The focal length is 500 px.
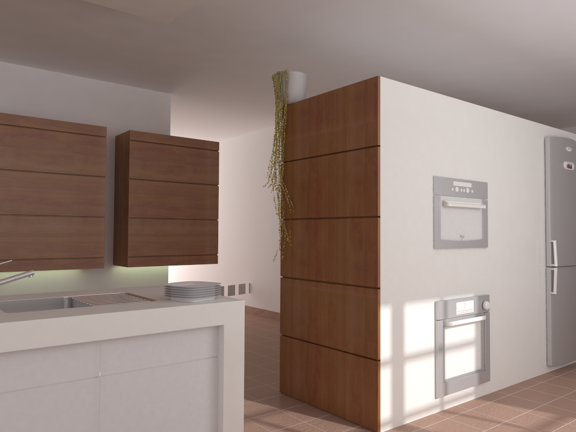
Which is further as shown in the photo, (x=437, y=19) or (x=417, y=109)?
(x=437, y=19)

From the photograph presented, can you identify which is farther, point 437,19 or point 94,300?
point 437,19

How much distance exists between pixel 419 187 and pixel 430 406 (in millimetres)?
1341

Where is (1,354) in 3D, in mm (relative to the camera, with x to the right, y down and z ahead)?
(-979, 474, 1704)

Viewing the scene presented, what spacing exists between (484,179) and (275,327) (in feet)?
10.6

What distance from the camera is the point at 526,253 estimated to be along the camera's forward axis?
3830mm

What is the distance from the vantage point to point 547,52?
3818 millimetres

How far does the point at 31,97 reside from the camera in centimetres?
423

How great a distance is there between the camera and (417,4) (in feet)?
9.93

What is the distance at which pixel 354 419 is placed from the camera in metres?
2.90

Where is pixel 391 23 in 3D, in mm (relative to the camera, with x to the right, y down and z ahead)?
(685, -1276, 3312)

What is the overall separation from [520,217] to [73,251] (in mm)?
3533

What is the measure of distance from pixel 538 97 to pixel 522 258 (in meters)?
2.12

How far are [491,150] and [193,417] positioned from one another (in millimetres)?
2689

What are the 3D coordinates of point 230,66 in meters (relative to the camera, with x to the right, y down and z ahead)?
(-0.48, -1.25, 4.17)

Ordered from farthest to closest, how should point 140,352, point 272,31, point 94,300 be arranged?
point 272,31
point 94,300
point 140,352

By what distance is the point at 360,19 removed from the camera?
3255mm

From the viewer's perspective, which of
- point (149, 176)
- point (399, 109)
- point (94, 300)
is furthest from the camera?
point (149, 176)

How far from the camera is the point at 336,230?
3054 millimetres

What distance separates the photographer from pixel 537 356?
3.90 metres

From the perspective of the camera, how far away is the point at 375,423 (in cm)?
277

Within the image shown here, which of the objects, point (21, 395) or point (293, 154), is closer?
point (21, 395)

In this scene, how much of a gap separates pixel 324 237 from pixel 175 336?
131cm
